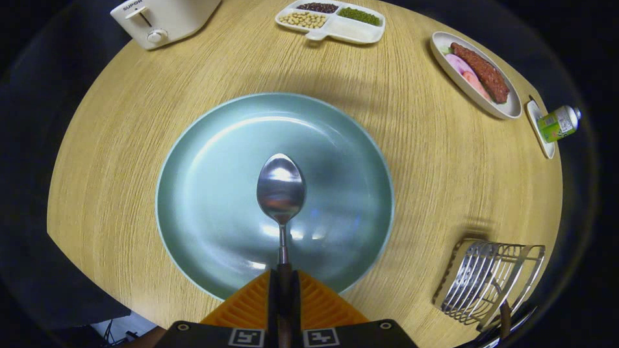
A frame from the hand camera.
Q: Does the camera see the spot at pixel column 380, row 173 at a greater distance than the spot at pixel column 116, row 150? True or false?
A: False
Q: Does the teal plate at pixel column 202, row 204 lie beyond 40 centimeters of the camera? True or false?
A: False
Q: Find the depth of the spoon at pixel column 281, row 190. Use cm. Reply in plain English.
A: Along the camera's viewing axis, the spoon at pixel column 281, row 190 is 17.3 centimeters out.
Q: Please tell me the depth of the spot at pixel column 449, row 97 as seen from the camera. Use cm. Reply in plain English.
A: The depth of the spot at pixel column 449, row 97 is 23.2 centimeters.
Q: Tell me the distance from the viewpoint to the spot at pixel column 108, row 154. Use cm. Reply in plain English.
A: Seen from the camera, the spot at pixel column 108, row 154 lies at a depth of 20.0 centimeters.
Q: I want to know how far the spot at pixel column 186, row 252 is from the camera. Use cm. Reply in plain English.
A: The spot at pixel column 186, row 252 lies at roughly 16.5 centimeters from the camera.
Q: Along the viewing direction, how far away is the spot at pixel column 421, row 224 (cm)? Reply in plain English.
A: From where the picture was taken, the spot at pixel column 421, row 224 is about 19.1 centimeters away.
